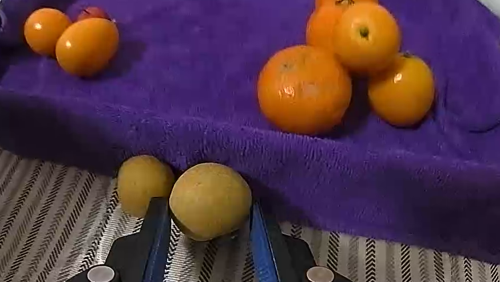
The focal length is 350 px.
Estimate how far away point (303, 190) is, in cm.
12.4
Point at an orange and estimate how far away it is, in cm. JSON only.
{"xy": [304, 86], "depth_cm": 14.1}
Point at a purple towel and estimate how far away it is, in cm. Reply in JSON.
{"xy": [202, 8], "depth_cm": 24.3}
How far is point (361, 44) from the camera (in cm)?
13.0
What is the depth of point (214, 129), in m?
0.122
